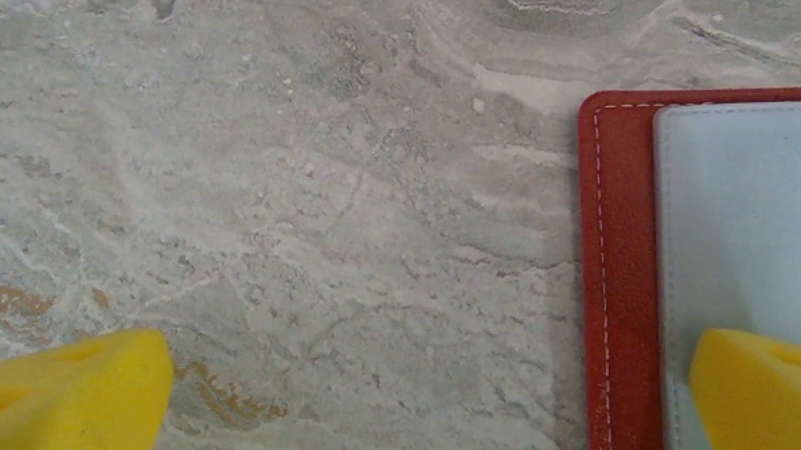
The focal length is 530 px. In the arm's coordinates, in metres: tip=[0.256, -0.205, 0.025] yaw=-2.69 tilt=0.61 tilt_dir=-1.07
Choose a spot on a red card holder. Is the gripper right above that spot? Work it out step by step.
Red card holder: pixel (614, 120)
Going straight down, the gripper lands at: (432, 348)
Error right in the picture ~ 0.036 m
Error up in the picture ~ 0.045 m
Picture right, in the arm's axes = (cos(yaw), sin(yaw)) = (cos(-2.69), sin(-2.69)) = (-0.900, -0.436)
Picture up, in the arm's axes = (-sin(yaw), cos(yaw)) = (0.436, -0.900)
Move = error right * picture right + error up * picture up = 0.036 * (-0.900, -0.436) + 0.045 * (0.436, -0.900) = (-0.013, -0.056) m
Target = tip + move = (0.256, -0.205) + (-0.013, -0.056) = (0.243, -0.261) m
Length of the move = sqrt((-0.013)**2 + (-0.056)**2) = 0.057 m
Lined up (within 0.02 m)? 0.057 >= 0.02, so no
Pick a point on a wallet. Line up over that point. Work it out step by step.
Wallet: pixel (645, 435)
Going straight down, the gripper lands at: (432, 348)
Error right in the picture ~ 0.040 m
Error up in the picture ~ -0.015 m
Picture right, in the arm's axes = (cos(yaw), sin(yaw)) = (cos(-2.69), sin(-2.69)) = (-0.900, -0.436)
Picture up, in the arm's axes = (-sin(yaw), cos(yaw)) = (0.436, -0.900)
Move = error right * picture right + error up * picture up = 0.040 * (-0.900, -0.436) + (-0.015) * (0.436, -0.900) = (-0.043, -0.004) m
Target = tip + move = (0.256, -0.205) + (-0.043, -0.004) = (0.213, -0.209) m
Length of the move = sqrt((-0.043)**2 + (-0.004)**2) = 0.043 m
Already lined up (within 0.02 m)? 0.043 >= 0.02, so no
